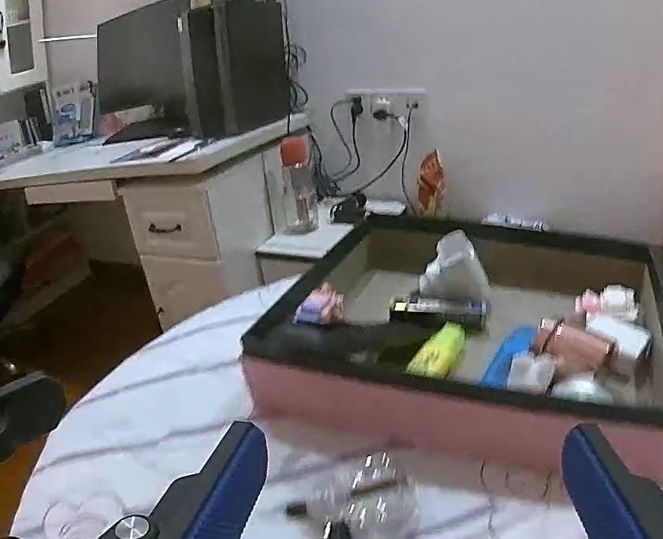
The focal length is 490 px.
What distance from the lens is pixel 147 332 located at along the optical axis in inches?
70.62

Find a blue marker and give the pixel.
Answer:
(504,365)

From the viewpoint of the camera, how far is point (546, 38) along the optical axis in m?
1.064

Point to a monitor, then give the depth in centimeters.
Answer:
(142, 61), 144.9 centimeters

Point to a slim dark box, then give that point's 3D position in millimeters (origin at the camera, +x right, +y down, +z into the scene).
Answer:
[439, 307], at (84, 30, 375)

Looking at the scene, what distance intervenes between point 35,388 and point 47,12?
2458 mm

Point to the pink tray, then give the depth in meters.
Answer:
[461,408], 0.251 meters

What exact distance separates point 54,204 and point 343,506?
7.940ft

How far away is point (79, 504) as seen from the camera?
0.835 ft

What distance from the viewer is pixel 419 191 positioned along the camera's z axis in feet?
4.299

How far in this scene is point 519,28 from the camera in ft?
3.558

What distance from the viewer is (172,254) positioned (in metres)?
1.201

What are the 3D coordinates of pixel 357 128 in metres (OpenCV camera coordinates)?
(0.068, -0.416, 1.402)

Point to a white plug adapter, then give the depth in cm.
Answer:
[455, 266], 38.0 cm

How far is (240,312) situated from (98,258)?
7.252 feet

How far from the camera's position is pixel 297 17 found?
133.0cm

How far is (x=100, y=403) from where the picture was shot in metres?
0.346

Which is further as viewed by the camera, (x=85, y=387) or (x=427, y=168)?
(x=85, y=387)

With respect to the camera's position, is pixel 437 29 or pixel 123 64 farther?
pixel 123 64

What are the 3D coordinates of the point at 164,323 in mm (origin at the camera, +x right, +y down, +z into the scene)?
(-489, 148, 1352)

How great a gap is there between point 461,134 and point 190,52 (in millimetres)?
767

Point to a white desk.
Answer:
[162, 176]
